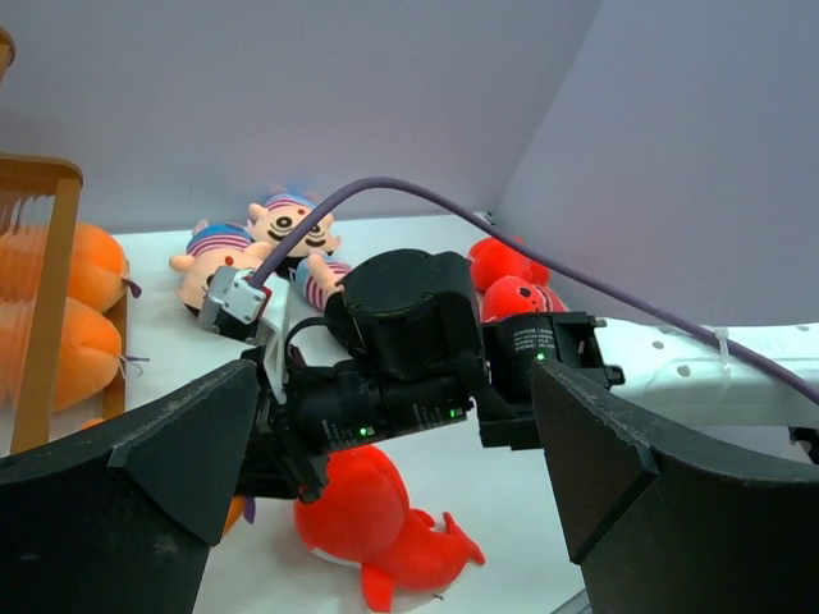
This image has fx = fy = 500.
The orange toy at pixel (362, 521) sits thirty-six centimetres from the gripper's fingertips.
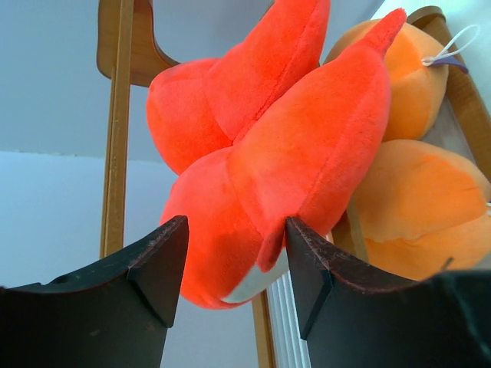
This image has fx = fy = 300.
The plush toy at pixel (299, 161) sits four centimetres from the gripper's fingertips.
